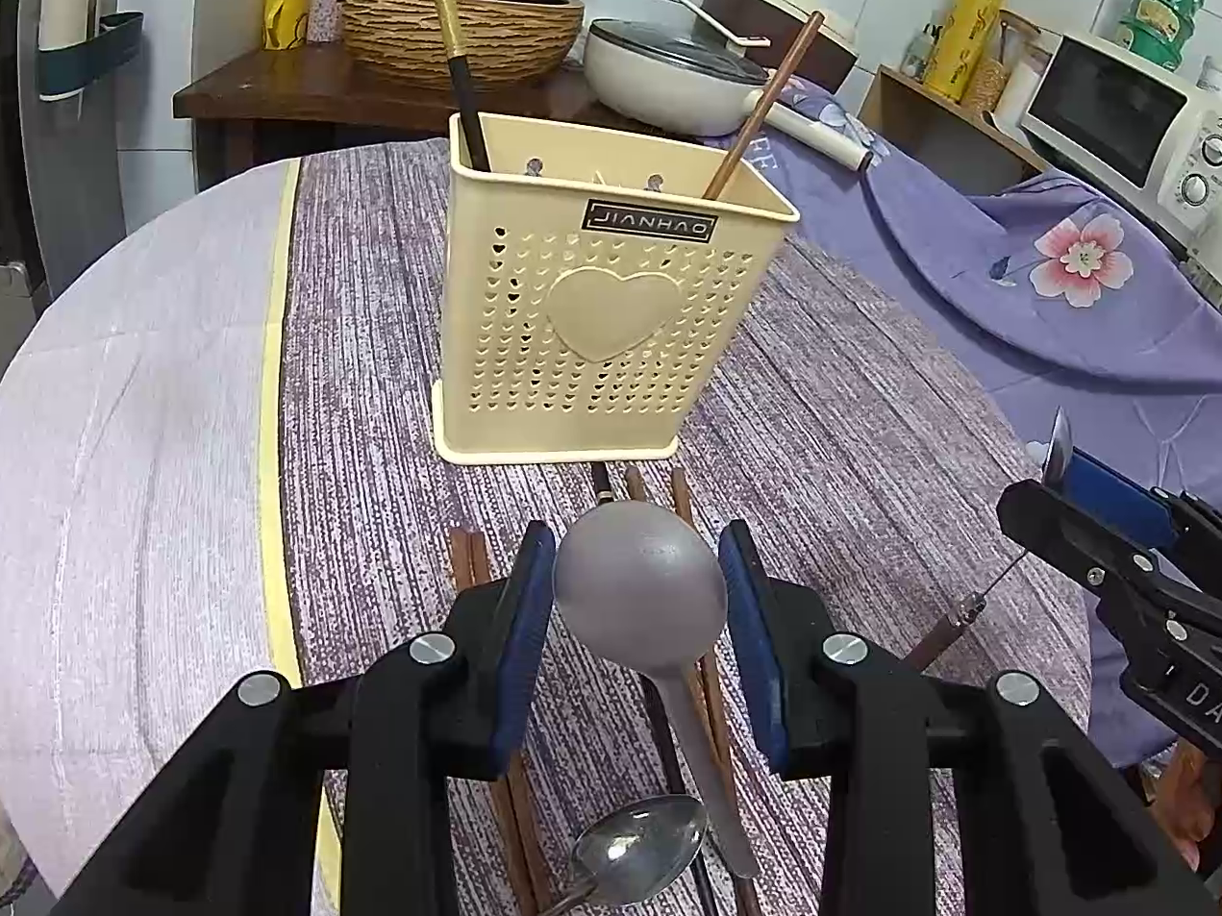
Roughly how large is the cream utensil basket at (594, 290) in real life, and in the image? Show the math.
True size ≈ 16.6 cm
Edges: (604, 459), (627, 133)
Size in the image = √((627 - 604)² + (459 - 133)²) = 327 px
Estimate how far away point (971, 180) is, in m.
1.016
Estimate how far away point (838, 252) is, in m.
0.794
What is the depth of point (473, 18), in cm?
64.0
